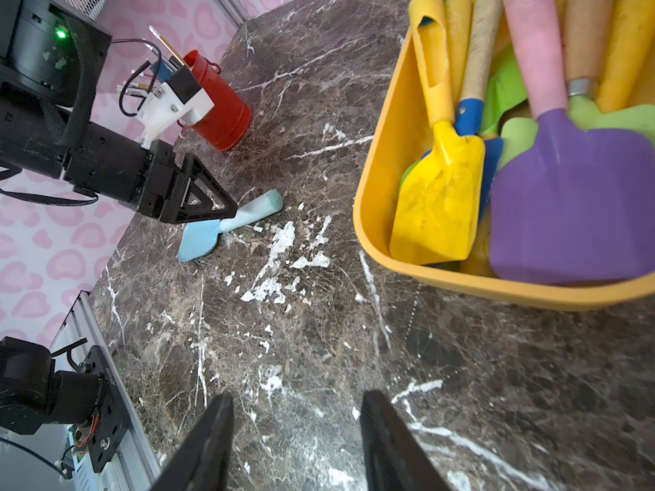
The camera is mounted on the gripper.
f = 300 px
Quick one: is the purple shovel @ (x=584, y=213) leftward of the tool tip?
No
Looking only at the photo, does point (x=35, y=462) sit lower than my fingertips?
Yes
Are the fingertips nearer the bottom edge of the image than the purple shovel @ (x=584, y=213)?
Yes
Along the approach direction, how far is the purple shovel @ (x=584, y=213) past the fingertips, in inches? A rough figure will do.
3 in
